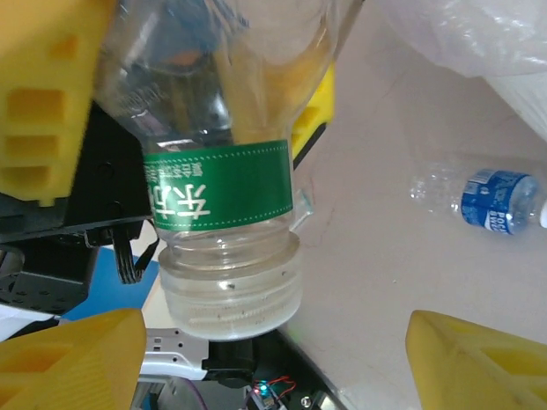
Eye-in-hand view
Question: Distance of point column 410, row 125 from the lens?
Answer: approx. 20.8 in

Question: I'd like the distance from the camera to point column 521, row 136.
Answer: approx. 15.7 in

Question: Of point column 381, row 45 and point column 373, row 219, which one is farther from the camera?
Answer: point column 381, row 45

Question: Say the depth of point column 167, row 19.
Answer: approx. 2.7 in

Question: If I'm looking through this camera, how far away is point column 445, row 84?
Answer: approx. 19.9 in

Question: Range to point column 414, row 161?
Answer: approx. 19.7 in

